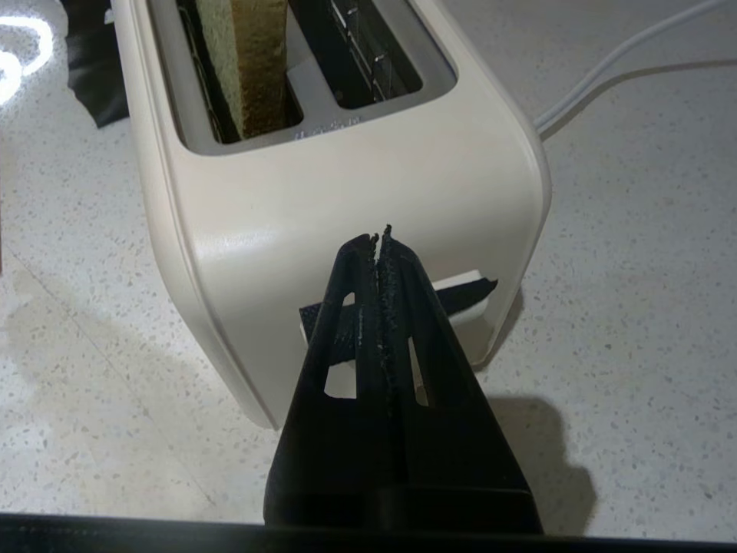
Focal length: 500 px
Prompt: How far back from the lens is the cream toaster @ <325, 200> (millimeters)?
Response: 139

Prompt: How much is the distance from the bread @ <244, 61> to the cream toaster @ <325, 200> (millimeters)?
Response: 60

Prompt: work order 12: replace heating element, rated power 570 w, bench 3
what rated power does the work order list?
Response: 570 w

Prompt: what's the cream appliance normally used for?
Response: toasting bread

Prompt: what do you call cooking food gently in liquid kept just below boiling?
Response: simmering

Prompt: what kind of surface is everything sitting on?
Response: a pale speckled surface

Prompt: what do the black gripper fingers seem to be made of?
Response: black plastic

